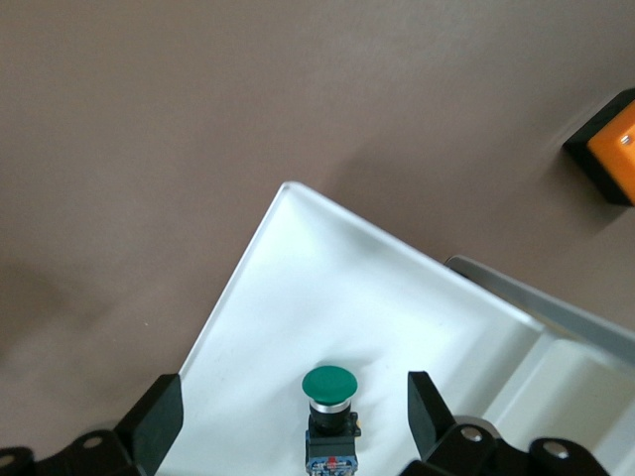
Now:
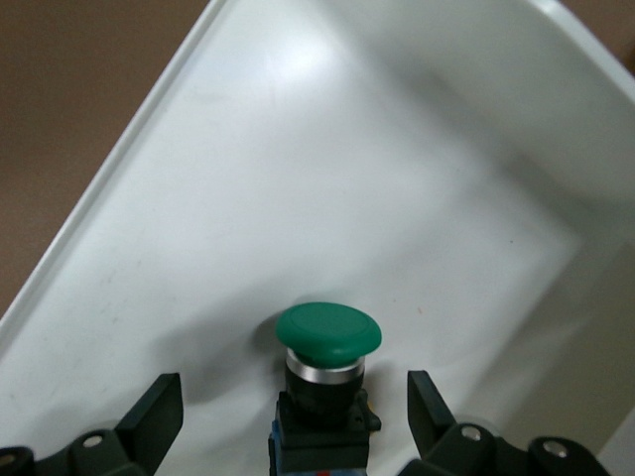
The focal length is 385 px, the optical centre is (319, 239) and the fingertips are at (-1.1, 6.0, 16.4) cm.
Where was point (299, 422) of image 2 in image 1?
[317, 432]
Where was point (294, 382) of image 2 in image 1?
[314, 412]
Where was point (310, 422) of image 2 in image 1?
[323, 432]
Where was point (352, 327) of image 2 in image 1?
[343, 381]
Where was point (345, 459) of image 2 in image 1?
[344, 451]
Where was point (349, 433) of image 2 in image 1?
[345, 437]
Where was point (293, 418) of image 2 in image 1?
[314, 429]
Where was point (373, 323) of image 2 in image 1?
[357, 377]
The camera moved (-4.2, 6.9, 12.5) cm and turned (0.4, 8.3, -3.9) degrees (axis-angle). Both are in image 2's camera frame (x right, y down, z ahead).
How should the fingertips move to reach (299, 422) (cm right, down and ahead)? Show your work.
Match in image 1: (317, 432)
Lens distortion: small
Corrected for the turn = (317, 432) rotated by (-0.4, -8.3, 3.9) degrees = (247, 436)
Disparity in x = 247 - 299 = -52 px
Pixels from centre = 247 - 319 = -72 px
Depth = (focal length * move right - pixels from centre * move ahead) / disparity = (385 * (-4.2) - (-72) * 12.5) / (-52) = (-1617 - (-900)) / (-52) = -717 / (-52) = 13.8 cm
Right of the camera = (x - centre x) * depth / focal length = (299 - 319) * 13.8 / 385 = -0.7 cm
Down from the camera = (y - centre y) * depth / focal length = (422 - 239) * 13.8 / 385 = 6.6 cm
From the fingertips = (right, down, depth) - fingertips = (-0.7, 6.6, 13.8) - (-1.1, 6.0, 16.4) = (0.4, 0.6, -2.6) cm
Would closing now pinch that exact spot? maybe
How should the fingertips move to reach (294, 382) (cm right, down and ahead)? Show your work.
Match in image 1: (314, 412)
Lens distortion: small
Corrected for the turn = (314, 412) rotated by (-0.4, -8.3, 3.9) degrees = (245, 415)
Disparity in x = 245 - 294 = -49 px
Pixels from centre = 245 - 319 = -74 px
Depth = (focal length * move right - pixels from centre * move ahead) / disparity = (385 * (-4.2) - (-74) * 12.5) / (-49) = (-1617 - (-925)) / (-49) = -692 / (-49) = 14.1 cm
Right of the camera = (x - centre x) * depth / focal length = (294 - 319) * 14.1 / 385 = -0.9 cm
Down from the camera = (y - centre y) * depth / focal length = (382 - 239) * 14.1 / 385 = 5.2 cm
From the fingertips = (right, down, depth) - fingertips = (-0.9, 5.2, 14.1) - (-1.1, 6.0, 16.4) = (0.2, -0.8, -2.3) cm
Would closing now pinch that exact spot? yes
